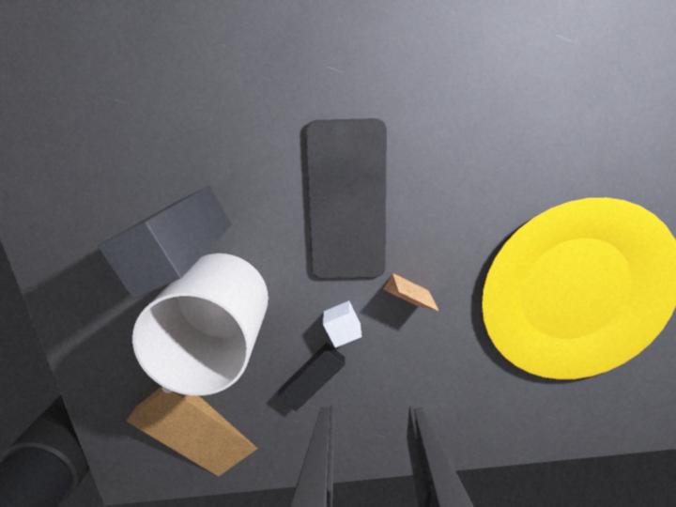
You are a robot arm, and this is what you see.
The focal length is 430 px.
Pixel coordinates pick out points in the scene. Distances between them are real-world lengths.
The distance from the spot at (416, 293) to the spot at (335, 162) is 14.6 cm.
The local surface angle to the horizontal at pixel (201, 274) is 90°.
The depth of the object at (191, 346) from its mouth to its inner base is 9.4 cm.
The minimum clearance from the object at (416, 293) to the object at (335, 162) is 1.0 cm.
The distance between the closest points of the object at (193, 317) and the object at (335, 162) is 5.1 cm.
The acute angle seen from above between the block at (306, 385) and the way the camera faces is 42°.
